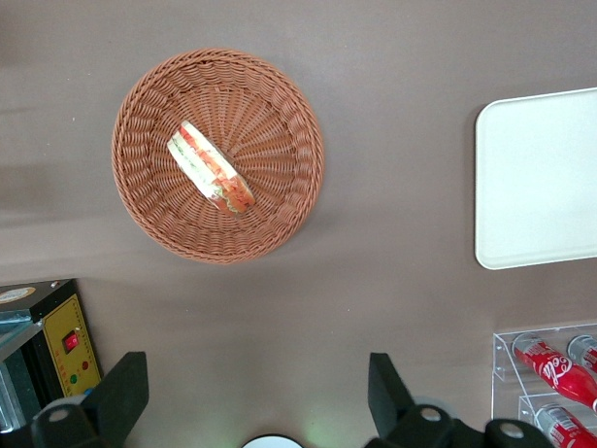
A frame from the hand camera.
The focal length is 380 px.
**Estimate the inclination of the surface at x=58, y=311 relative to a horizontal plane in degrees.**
88

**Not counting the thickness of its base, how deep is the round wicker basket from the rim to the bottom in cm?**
5

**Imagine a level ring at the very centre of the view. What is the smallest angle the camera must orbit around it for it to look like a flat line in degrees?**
77

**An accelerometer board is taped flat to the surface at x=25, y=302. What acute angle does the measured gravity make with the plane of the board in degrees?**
1

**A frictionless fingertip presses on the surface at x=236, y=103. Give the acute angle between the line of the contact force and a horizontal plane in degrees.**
88

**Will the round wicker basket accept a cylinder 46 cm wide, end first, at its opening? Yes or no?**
no

